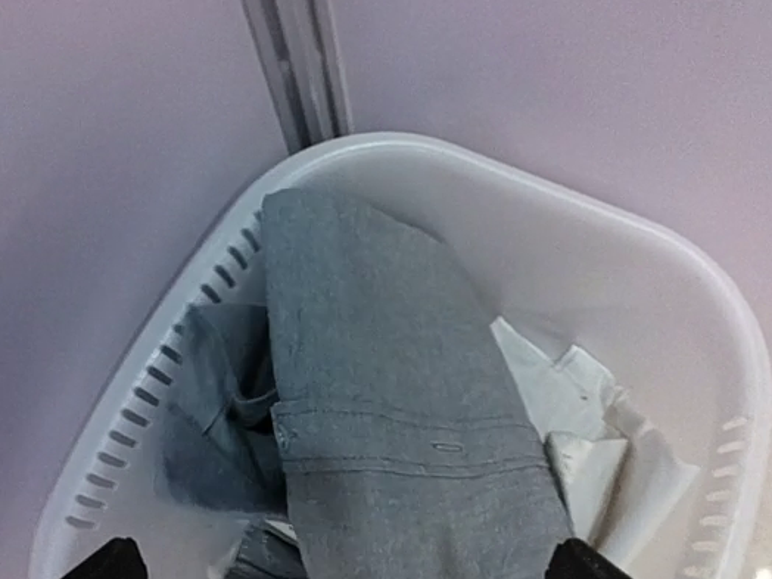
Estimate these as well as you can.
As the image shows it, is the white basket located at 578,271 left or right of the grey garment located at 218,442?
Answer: right
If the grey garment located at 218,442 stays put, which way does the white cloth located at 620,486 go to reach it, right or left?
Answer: left
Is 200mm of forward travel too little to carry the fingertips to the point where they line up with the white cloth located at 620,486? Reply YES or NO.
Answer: NO
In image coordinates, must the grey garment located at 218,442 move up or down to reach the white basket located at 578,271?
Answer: up
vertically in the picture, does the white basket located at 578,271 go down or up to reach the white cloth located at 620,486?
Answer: down
